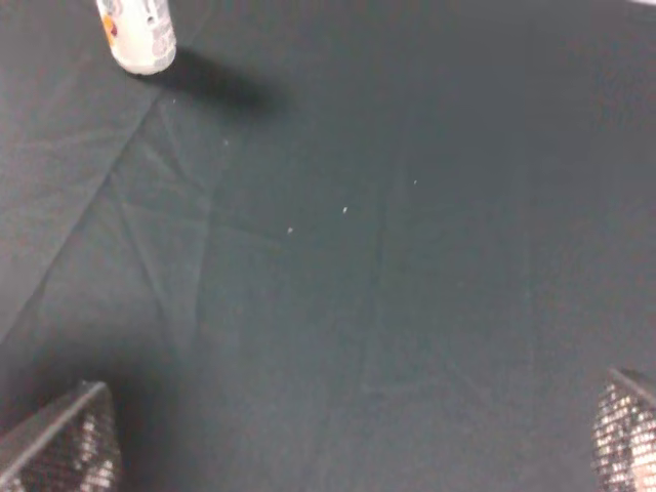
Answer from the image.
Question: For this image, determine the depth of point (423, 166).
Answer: ~47.8cm

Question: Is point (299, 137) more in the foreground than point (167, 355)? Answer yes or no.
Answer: no

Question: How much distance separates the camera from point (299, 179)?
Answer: ~46.4cm

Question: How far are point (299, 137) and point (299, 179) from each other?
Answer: ~4.2cm

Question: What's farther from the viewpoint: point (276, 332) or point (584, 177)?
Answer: point (584, 177)

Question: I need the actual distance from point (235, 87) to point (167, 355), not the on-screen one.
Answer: ~23.8cm

